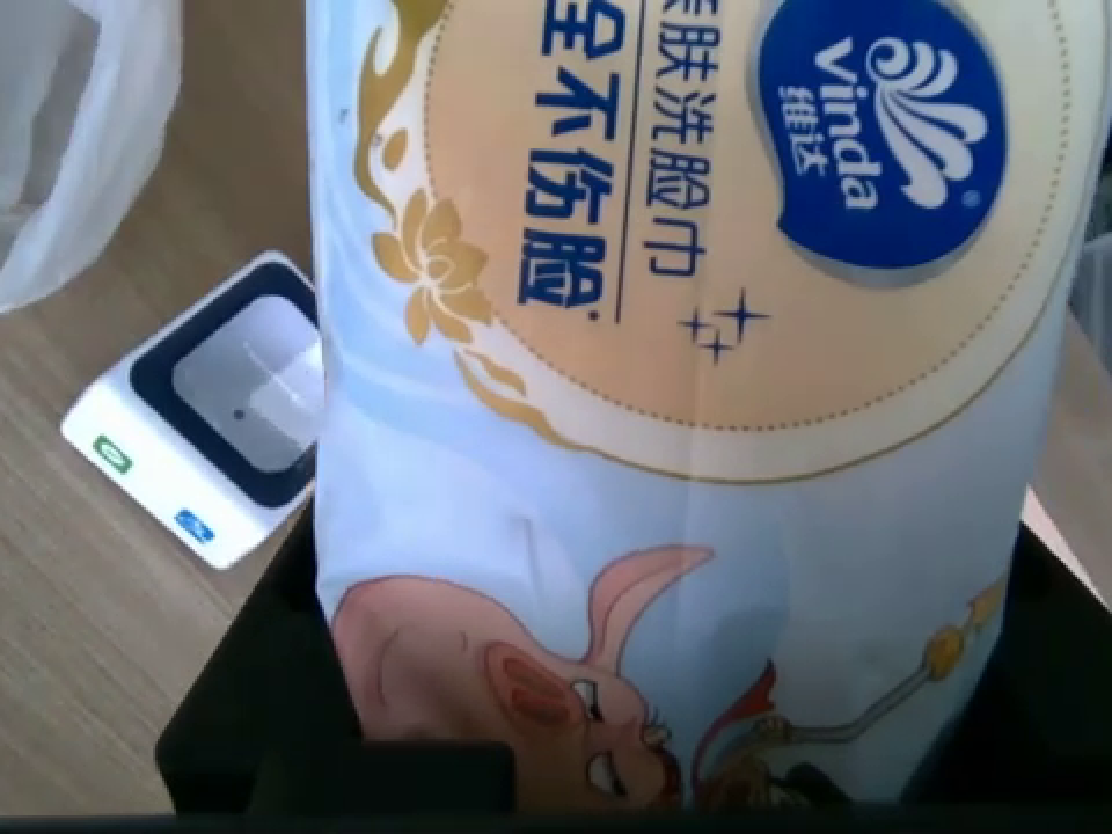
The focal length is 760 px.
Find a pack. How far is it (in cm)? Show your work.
Location: (705, 397)
Edges: (327, 406), (1048, 406)
Span in pixels = 1048 - 327 = 721 px
Real span ≈ 6.6 cm
Distance = focal length · real span / span in pixels = 760 · 6.6 / 721 = 7.0 cm
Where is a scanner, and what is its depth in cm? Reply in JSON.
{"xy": [232, 418], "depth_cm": 31.8}
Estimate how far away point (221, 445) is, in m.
0.311
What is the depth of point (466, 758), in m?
0.066
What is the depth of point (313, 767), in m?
0.064
